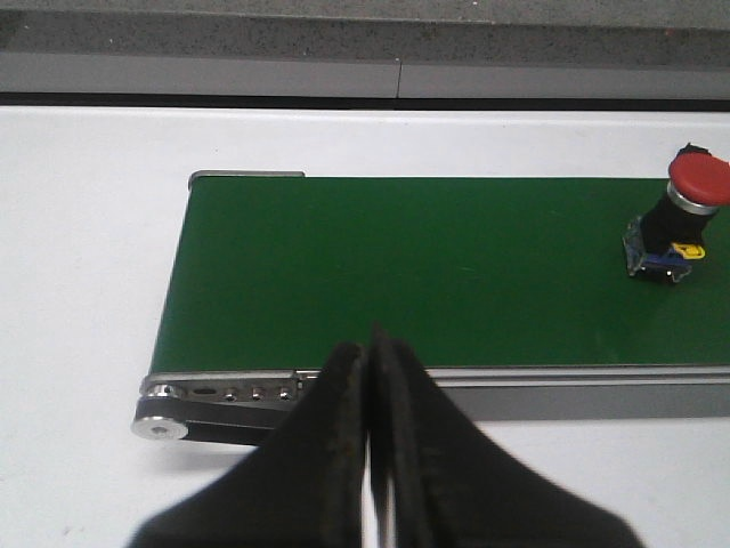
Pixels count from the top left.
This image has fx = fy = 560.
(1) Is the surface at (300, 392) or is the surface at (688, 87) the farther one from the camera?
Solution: surface at (688, 87)
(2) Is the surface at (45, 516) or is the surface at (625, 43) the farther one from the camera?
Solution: surface at (625, 43)
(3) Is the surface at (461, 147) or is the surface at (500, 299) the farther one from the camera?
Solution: surface at (461, 147)
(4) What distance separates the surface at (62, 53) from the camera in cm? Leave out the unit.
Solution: 50.0
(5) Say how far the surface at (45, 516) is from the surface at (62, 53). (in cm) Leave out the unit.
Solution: 38.2
